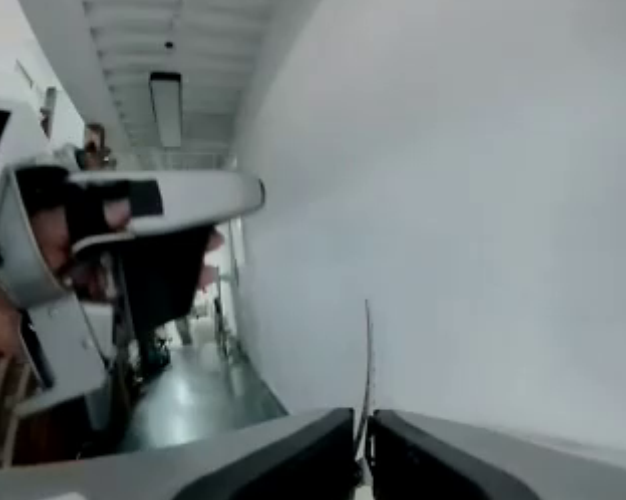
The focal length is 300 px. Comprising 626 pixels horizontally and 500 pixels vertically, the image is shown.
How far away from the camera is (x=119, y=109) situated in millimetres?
2243

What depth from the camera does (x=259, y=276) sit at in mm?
2194

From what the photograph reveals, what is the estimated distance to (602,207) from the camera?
0.907ft

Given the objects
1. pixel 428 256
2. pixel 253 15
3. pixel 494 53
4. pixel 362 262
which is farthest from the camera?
pixel 253 15

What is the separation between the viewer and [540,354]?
367mm

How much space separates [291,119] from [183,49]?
1079mm

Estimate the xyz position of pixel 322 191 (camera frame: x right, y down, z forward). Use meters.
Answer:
(0.029, -0.208, 1.077)

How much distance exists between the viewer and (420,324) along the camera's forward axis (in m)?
0.635

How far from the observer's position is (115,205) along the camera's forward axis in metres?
0.143

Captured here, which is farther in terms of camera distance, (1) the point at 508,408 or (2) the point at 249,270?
(2) the point at 249,270

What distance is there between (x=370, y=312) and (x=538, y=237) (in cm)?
53.5

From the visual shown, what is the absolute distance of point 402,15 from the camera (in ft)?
1.919

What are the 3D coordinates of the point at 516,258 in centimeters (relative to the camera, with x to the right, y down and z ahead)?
(31.8, 1.1, 40.7)

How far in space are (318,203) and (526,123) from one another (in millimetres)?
810

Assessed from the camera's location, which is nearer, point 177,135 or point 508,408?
point 508,408

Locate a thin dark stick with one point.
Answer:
[370, 364]

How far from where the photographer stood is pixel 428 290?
1.987 ft

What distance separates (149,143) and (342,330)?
9.578 ft
